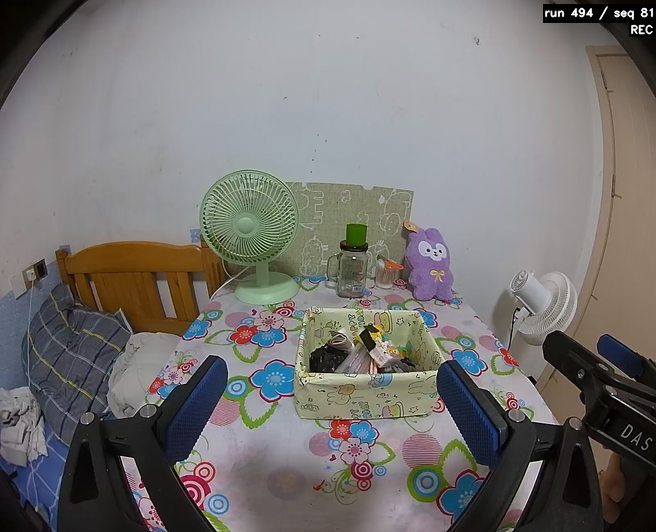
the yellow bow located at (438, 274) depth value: 64.6 centimeters
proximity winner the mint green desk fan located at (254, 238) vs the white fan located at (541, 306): the mint green desk fan
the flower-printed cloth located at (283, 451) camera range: 27.1 centimeters
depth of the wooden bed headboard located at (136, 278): 72.0 centimeters
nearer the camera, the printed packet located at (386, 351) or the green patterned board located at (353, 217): the printed packet
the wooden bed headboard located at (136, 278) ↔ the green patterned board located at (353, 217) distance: 79.5 centimeters
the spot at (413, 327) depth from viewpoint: 40.9 centimeters
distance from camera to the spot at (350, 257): 62.1 centimeters
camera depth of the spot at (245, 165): 63.1 centimeters
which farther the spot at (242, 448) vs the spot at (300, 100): the spot at (300, 100)
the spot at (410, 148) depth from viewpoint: 62.8 centimeters
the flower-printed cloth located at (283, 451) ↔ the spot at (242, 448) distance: 5.6 centimeters
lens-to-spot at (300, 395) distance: 28.7 centimeters
